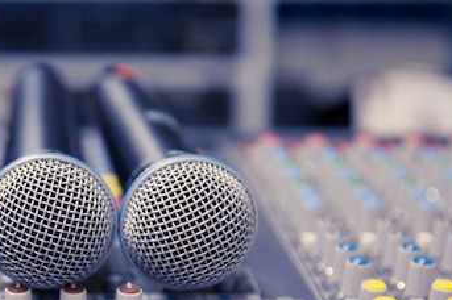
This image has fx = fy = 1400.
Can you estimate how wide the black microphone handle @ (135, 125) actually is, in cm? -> It measures about 3.0 centimetres.
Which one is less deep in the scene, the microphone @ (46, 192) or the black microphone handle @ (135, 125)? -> The microphone is nearer the lens.
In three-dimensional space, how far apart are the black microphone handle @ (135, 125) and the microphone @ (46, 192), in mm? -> roughly 96 millimetres
